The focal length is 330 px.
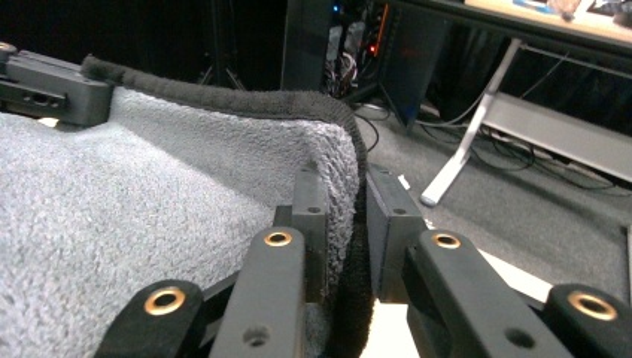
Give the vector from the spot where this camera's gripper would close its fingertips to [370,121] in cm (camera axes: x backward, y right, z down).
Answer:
(-168.8, 29.6, -32.3)

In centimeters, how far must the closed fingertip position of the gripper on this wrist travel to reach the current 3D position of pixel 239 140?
4.7

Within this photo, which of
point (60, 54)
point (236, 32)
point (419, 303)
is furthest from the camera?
point (236, 32)

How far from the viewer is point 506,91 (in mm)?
1522

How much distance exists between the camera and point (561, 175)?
158.2 cm

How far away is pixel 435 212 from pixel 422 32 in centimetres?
77.5

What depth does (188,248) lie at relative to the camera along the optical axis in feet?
0.319

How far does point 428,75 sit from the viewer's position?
1328 millimetres

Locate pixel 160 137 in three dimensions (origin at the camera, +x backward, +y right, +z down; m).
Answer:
(-0.163, -0.078, -0.020)

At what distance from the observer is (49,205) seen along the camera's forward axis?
0.322 feet

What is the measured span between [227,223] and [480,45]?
1826mm

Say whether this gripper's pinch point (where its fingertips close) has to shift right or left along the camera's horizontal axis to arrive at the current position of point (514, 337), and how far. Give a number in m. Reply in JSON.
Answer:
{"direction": "right", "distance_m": 0.020}

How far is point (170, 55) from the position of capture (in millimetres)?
1326

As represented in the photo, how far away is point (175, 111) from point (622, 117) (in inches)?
74.10

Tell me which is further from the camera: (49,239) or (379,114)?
(379,114)

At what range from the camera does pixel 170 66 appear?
134.8 cm

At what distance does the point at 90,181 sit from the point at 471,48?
6.050ft

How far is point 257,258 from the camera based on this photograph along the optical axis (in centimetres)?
6.3

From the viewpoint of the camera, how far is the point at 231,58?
1391 mm

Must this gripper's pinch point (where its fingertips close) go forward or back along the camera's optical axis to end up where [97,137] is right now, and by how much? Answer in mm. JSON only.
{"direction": "forward", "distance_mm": 46}

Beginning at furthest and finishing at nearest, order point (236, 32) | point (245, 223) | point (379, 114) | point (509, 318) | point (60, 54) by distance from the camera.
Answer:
1. point (379, 114)
2. point (236, 32)
3. point (60, 54)
4. point (245, 223)
5. point (509, 318)

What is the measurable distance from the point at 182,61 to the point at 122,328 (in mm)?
1526

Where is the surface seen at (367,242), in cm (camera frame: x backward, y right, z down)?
(-9.6, 1.5, 1.9)

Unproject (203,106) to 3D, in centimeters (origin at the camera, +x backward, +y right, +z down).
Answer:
(-14.6, -5.0, -3.2)

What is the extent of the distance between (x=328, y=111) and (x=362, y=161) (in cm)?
2.1

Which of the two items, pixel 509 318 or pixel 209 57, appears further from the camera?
pixel 209 57

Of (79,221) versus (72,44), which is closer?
(79,221)
